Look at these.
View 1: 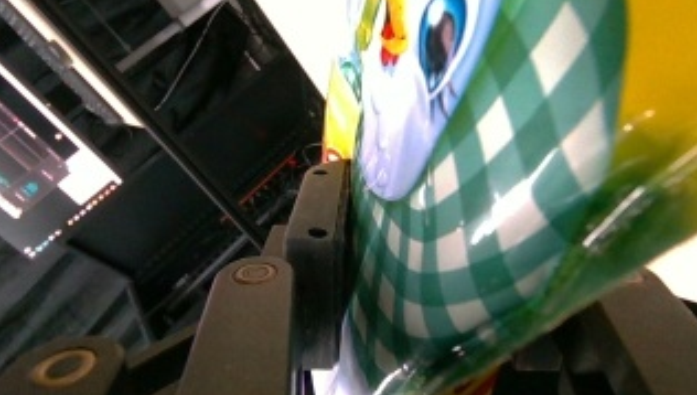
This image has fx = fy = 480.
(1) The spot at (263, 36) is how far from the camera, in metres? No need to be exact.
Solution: Approx. 2.0 m.
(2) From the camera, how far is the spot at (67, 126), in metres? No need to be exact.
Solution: Approx. 1.5 m.
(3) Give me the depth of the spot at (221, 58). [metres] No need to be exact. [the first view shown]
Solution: Approx. 2.0 m.
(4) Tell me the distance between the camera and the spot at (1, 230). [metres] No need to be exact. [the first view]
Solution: Approx. 1.5 m.
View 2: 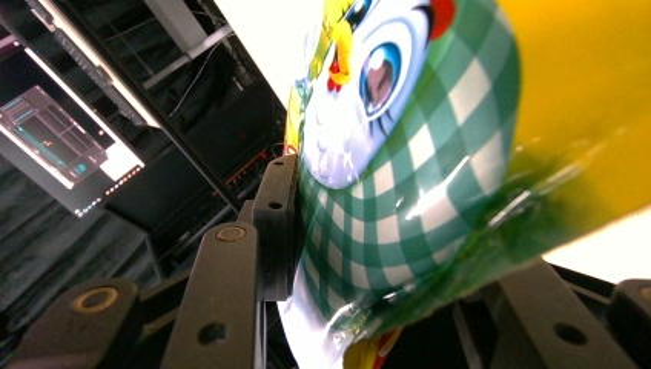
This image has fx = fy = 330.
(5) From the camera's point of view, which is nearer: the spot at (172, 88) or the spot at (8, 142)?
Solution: The spot at (8, 142).
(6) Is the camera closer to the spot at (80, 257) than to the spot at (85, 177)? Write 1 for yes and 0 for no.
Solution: 0
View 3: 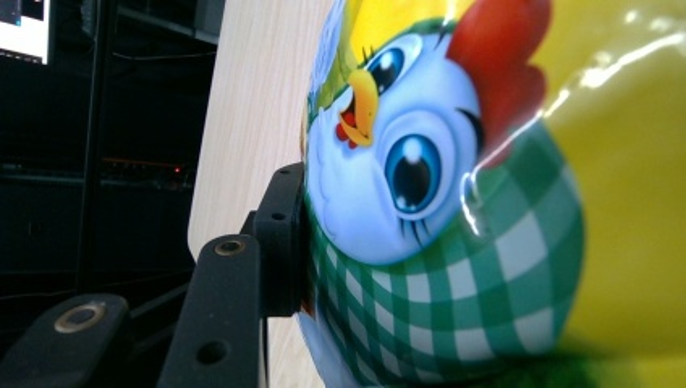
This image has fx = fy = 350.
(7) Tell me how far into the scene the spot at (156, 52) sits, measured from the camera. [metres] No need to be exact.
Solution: Approx. 1.7 m.
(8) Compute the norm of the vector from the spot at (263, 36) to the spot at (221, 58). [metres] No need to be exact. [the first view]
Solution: Approx. 0.2 m.
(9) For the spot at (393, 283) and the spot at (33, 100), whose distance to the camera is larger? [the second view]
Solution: The spot at (33, 100).
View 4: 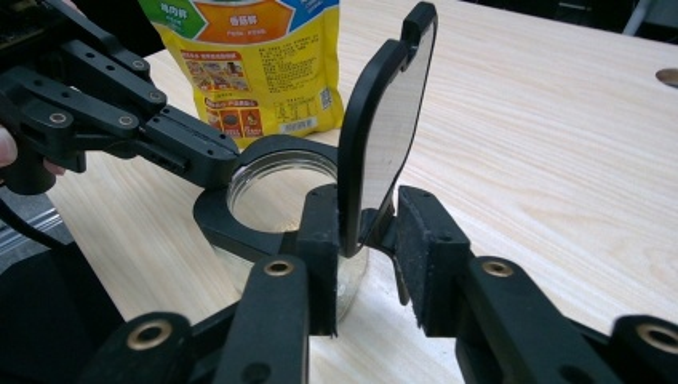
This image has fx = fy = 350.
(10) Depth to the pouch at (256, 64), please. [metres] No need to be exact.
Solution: Approx. 0.3 m.
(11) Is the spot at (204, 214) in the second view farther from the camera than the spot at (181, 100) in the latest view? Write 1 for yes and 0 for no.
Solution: 1
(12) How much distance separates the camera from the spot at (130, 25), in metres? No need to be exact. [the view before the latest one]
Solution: Approx. 1.6 m.
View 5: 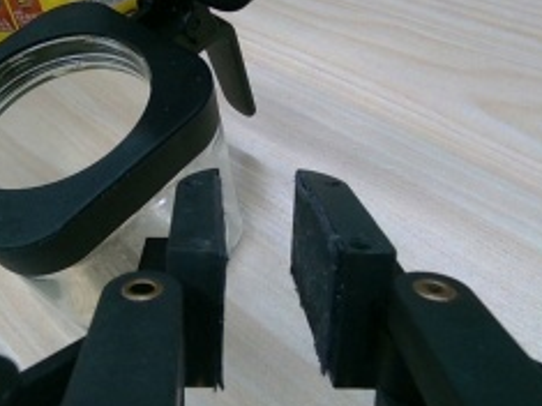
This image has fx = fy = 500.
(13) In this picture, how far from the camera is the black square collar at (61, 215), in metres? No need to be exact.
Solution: Approx. 0.1 m.
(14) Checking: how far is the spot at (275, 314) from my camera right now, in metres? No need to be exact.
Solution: Approx. 0.2 m.
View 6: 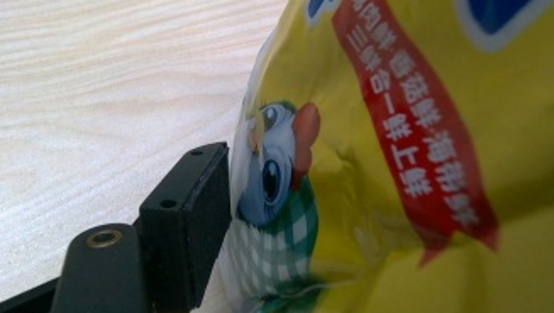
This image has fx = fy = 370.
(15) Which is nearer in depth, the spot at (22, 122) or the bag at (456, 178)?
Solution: The bag at (456, 178).
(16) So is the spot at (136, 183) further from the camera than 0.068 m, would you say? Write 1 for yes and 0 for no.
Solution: 1
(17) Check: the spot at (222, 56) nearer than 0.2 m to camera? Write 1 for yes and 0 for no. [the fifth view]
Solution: 1
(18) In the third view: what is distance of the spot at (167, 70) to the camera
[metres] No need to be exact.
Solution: Approx. 1.8 m.
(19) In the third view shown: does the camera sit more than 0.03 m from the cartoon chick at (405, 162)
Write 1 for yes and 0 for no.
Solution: 1
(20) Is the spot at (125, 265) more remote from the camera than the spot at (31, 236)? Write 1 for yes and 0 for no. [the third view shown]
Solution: 1
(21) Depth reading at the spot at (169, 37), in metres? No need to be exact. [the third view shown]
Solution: Approx. 1.7 m.
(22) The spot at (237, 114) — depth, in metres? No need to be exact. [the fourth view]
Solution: Approx. 0.3 m.
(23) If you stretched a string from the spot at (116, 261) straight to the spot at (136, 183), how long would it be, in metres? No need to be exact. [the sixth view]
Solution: Approx. 0.1 m.
